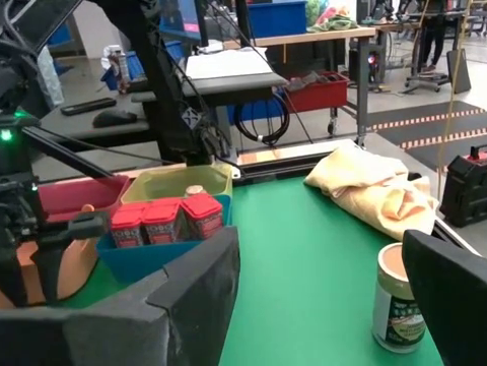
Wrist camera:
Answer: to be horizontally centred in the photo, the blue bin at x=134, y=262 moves right.
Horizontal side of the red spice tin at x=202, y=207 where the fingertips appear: right
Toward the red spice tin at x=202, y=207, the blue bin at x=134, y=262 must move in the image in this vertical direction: up.
